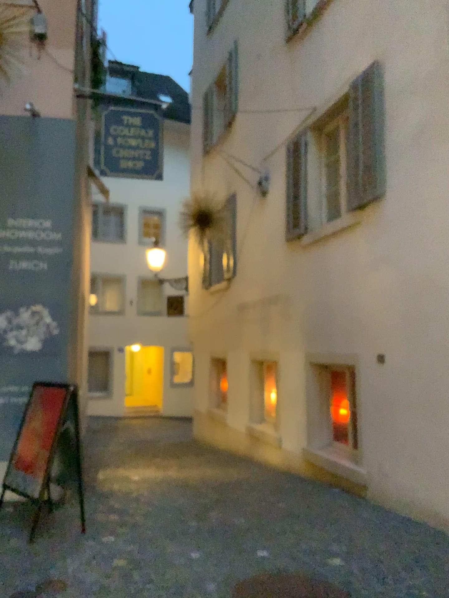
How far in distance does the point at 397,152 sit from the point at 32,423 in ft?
13.0

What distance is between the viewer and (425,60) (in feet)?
14.0

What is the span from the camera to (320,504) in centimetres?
478

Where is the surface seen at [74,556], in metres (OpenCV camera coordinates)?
(-1.00, 1.77, 3.38)

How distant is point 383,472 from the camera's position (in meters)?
4.70

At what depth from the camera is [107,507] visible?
4.47 m

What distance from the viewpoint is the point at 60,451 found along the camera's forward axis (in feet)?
13.4

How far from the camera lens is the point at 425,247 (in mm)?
4211

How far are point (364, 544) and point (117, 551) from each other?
5.88 ft

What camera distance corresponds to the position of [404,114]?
4.60 metres

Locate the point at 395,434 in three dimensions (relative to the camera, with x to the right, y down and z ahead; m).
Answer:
(1.55, 1.28, 4.55)

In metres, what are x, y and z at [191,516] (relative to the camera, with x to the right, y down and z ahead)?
(-0.27, 1.93, 4.36)

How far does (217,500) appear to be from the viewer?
4.88 metres

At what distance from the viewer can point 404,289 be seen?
14.7 feet

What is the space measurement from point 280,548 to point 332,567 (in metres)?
0.45
